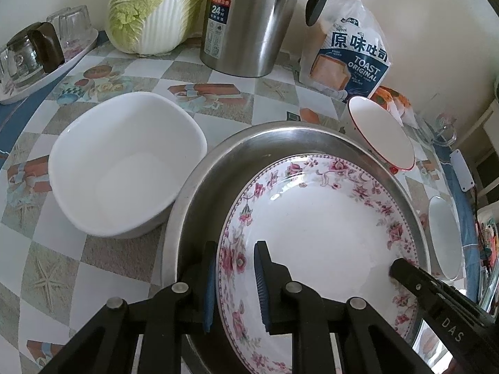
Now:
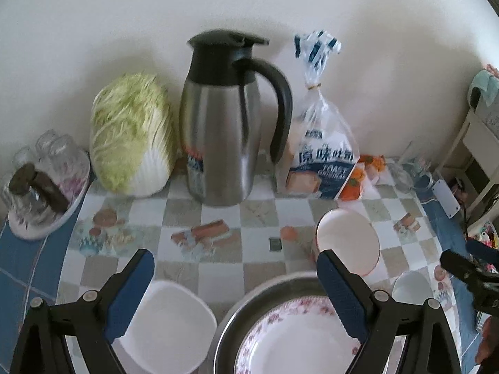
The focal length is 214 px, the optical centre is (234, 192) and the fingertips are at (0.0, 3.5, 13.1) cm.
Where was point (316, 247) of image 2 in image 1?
[348, 118]
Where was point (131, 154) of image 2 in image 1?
out of view
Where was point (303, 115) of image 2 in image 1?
[339, 8]
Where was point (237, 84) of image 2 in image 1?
out of view
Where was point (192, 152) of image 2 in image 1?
[220, 0]
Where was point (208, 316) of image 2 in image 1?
[198, 143]
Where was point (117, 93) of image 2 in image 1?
out of view
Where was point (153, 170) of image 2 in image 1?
[169, 20]
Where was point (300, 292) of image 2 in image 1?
[332, 152]
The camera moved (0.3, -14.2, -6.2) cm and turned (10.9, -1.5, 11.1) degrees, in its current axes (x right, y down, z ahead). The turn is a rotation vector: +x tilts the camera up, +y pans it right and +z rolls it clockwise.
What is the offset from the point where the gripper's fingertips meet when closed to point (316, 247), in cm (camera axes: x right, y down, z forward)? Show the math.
In image 1: (348, 118)
Lens distortion: too large to triangulate
Estimated depth ≈ 27.4 cm
Right of the camera ≈ 11.4 cm
Down from the camera ≈ 7.6 cm
From the fingertips = (right, down, depth) − fingertips = (11.4, 7.6, 27.4) − (0.0, 3.5, 13.1) = (11.4, 4.1, 14.3) cm
Between the fingers? no
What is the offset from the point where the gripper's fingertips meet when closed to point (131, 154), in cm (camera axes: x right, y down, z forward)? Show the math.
In image 1: out of view, so can't triangulate
Estimated depth ≈ 26.8 cm
Right of the camera ≈ -14.2 cm
Down from the camera ≈ -5.2 cm
From the fingertips = (right, down, depth) − fingertips = (-14.2, -5.2, 26.8) − (0.0, 3.5, 13.1) = (-14.2, -8.7, 13.7) cm
Between the fingers? no
